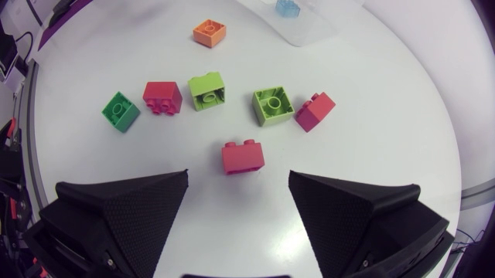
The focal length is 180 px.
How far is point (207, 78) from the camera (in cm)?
15.8
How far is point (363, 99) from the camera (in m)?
0.20
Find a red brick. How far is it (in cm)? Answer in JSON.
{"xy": [243, 157], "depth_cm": 13.5}
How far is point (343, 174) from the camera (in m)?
0.17
